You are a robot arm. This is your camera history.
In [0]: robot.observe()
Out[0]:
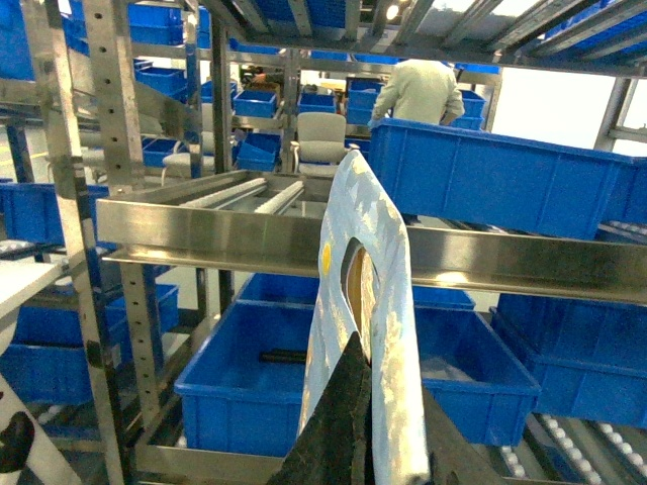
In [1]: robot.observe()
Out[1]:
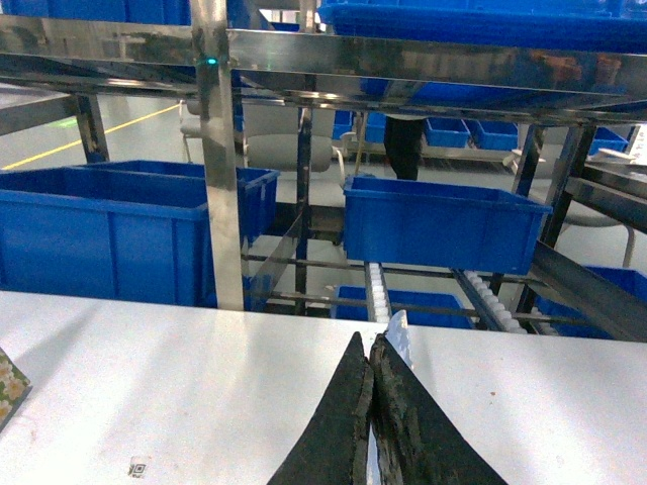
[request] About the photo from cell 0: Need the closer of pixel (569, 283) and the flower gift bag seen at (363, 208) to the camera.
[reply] the flower gift bag seen at (363, 208)
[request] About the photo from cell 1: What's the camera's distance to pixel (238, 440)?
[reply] 39.2 cm
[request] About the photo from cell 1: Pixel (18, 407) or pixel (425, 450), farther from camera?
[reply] pixel (18, 407)
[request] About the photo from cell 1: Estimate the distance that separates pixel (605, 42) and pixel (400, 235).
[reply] 58.1 cm
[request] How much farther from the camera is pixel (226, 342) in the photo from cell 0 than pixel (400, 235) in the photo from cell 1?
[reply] 17.8 cm
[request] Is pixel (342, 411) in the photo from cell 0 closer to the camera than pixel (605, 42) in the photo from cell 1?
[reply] yes
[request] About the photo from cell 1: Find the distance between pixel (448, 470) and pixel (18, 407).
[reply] 49.8 cm
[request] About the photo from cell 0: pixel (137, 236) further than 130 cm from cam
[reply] no
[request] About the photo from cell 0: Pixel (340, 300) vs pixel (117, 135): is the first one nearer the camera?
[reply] yes
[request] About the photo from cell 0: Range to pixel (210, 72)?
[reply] 114.6 cm
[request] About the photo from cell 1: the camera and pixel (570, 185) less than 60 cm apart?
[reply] no
